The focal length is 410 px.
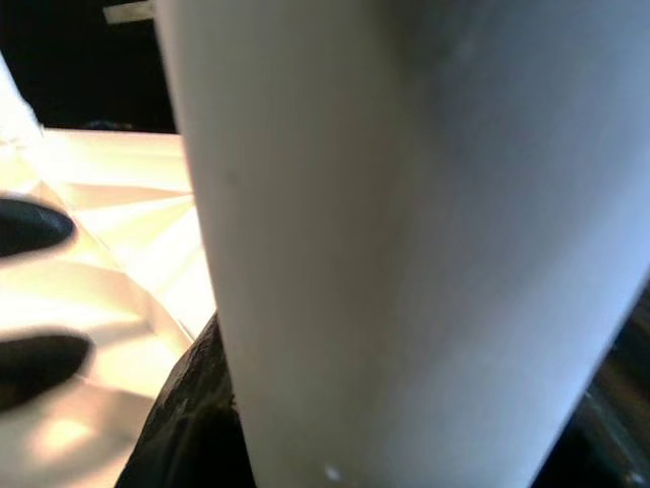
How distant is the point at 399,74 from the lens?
0.038m

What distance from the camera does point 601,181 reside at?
0.140ft

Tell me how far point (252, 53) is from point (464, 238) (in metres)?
0.031

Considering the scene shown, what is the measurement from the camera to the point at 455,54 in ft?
0.127

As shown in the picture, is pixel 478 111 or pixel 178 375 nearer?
pixel 478 111

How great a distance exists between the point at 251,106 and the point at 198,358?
0.042m

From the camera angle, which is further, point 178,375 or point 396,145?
point 178,375

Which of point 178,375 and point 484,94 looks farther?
point 178,375

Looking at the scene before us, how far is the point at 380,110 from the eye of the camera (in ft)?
0.130

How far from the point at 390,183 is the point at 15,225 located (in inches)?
5.43

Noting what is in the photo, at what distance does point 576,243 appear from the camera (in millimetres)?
47

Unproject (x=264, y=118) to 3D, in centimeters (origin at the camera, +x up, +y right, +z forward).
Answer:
(1.2, -0.6, 4.1)

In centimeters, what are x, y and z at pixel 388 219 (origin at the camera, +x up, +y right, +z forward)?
(0.2, 0.7, 4.7)

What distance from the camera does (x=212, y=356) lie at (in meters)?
0.065

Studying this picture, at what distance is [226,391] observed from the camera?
0.201 ft

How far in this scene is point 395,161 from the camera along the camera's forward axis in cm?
4.4

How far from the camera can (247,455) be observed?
0.063 m

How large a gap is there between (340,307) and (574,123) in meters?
0.033

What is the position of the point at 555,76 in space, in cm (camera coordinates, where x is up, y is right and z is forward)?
(1.6, 2.2, 4.0)

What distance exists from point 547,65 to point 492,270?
0.023 m
